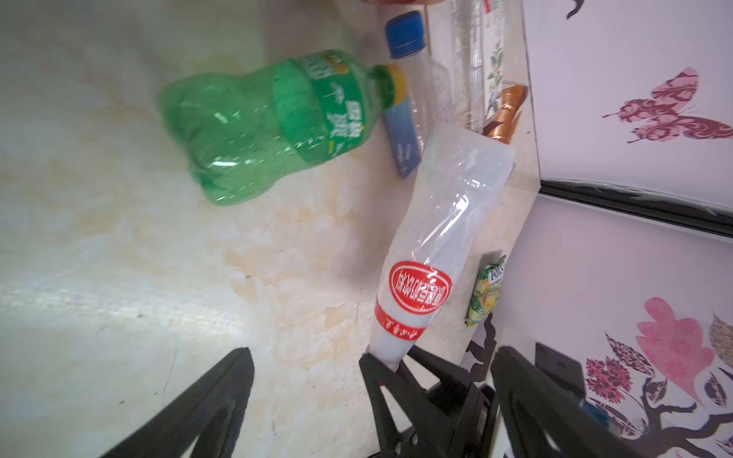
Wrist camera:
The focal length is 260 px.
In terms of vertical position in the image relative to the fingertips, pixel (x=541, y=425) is further down.
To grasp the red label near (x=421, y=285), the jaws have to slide right.
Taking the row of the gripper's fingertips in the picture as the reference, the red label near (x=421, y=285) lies above it.
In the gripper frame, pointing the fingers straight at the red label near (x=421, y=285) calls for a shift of 0.035m to the right and 0.024m down.
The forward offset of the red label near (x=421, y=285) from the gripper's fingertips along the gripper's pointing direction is 0.069m.
